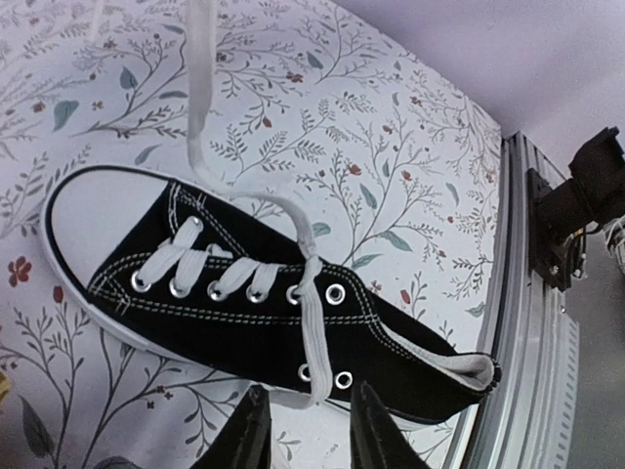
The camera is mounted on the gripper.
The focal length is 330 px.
Would the jaws have to travel up or down in the wrist-cam image to be aimed directly at the shoe at [186, 277]?
up
Is the shoe at [186, 277] right of the gripper or left of it?
left
Range to the shoe at [186, 277]? In cm, please.
13.0
